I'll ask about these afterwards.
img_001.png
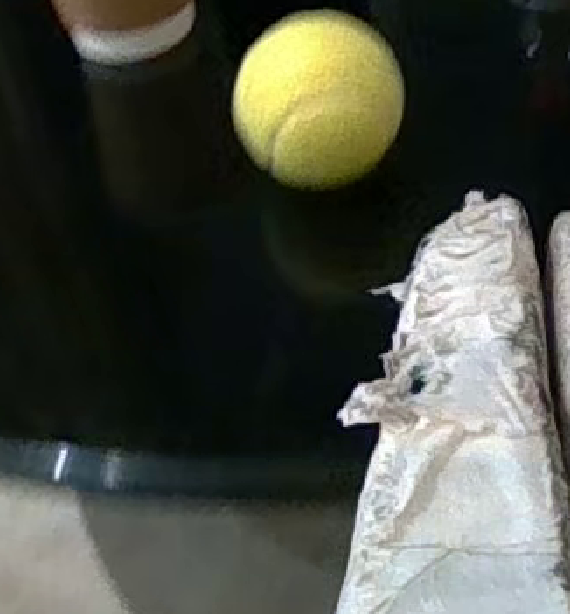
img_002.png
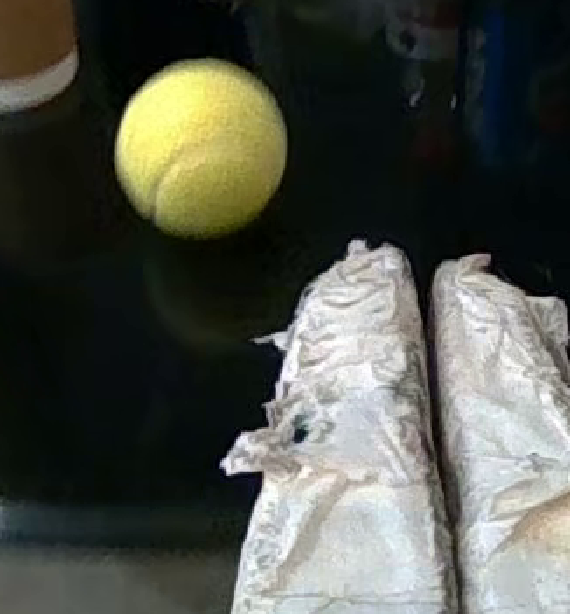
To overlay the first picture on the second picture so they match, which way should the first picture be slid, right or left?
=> left
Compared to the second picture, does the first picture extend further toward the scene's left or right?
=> left
